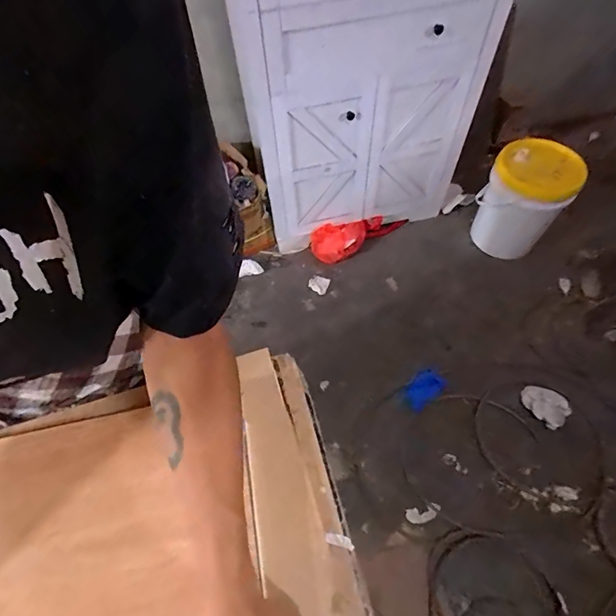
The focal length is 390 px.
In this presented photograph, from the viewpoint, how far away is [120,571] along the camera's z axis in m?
0.383

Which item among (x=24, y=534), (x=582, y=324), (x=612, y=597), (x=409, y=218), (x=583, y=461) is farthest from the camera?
(x=409, y=218)

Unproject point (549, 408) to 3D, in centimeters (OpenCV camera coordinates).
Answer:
(75.4, 31.5, 121.7)

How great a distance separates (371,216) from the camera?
5.202 feet

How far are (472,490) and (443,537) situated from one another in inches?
6.36

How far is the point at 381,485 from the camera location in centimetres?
122.2

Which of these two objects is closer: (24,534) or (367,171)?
(24,534)

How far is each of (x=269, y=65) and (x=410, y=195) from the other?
2.343 ft

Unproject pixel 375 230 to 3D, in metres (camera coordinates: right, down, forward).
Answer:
(0.285, -0.328, 1.645)

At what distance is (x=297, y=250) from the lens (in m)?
1.650

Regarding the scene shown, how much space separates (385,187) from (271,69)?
61.0 centimetres

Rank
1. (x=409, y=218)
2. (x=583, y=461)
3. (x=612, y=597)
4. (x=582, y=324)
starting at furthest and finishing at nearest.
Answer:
(x=409, y=218), (x=582, y=324), (x=583, y=461), (x=612, y=597)

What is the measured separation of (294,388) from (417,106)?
1046mm

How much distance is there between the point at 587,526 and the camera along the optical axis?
1.093 metres

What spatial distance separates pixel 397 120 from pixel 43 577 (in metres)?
1.315

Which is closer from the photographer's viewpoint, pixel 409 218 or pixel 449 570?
pixel 449 570

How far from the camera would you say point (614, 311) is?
129.3 centimetres

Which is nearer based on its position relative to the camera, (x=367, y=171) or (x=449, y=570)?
(x=449, y=570)

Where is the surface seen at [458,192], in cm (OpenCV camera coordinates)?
(63.1, -48.2, 163.3)

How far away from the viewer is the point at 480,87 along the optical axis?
45.51 inches

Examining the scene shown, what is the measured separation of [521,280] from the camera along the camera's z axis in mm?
1571

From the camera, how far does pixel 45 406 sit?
1.624ft

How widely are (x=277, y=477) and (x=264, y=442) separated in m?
0.041
